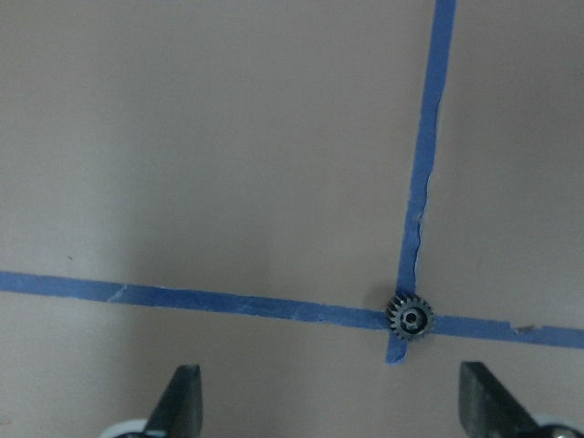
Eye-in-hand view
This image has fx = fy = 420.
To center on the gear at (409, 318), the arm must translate right.
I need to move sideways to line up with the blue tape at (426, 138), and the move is 2.0 inches to the right.
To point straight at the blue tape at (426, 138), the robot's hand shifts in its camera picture up.
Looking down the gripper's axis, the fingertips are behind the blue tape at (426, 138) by 2.2 inches.
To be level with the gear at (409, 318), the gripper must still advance 1.9 inches.
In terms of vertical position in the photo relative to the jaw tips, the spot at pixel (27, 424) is further down.
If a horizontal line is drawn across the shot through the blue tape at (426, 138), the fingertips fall below it.
